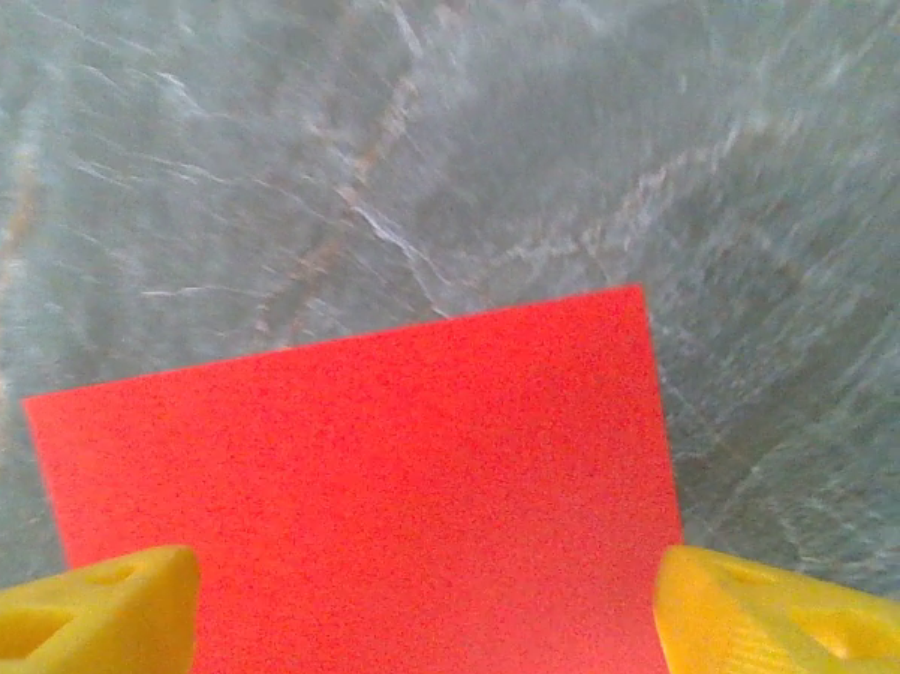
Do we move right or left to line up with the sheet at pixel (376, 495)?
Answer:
Left.
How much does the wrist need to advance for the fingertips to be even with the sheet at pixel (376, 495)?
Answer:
About 3.7 cm.
